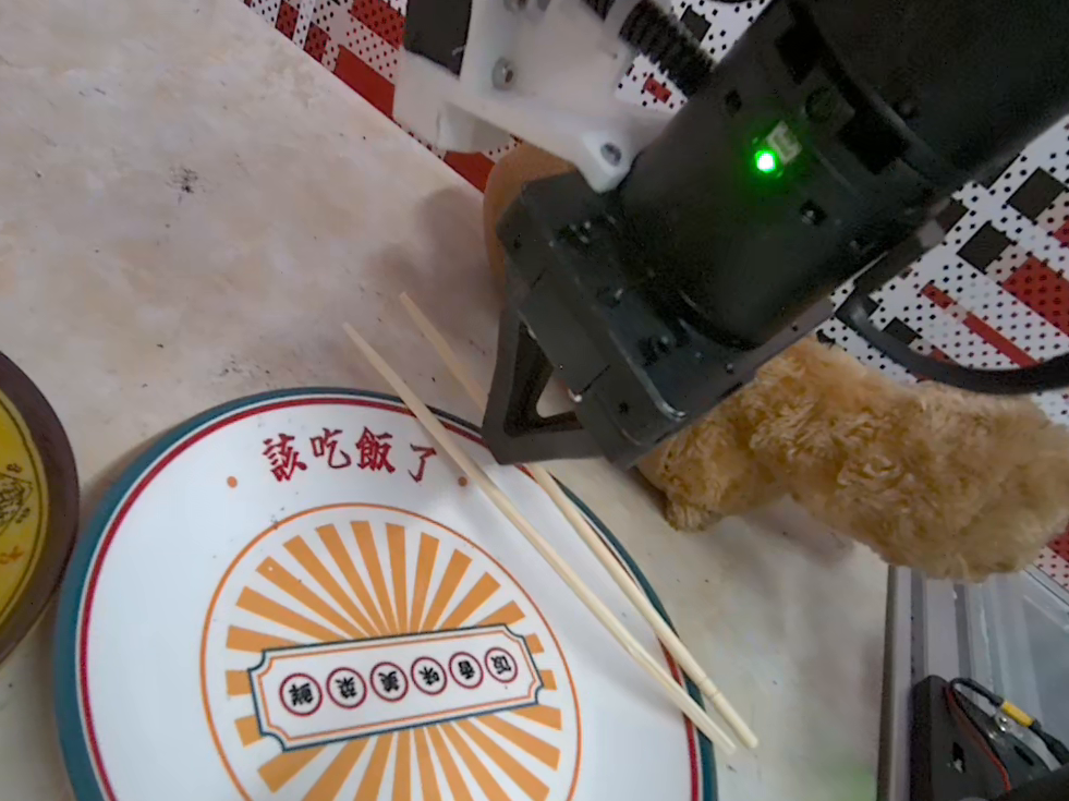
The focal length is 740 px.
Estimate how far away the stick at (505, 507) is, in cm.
28.7
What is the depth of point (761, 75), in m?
0.16
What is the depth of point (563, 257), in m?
0.18
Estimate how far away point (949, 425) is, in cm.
26.7
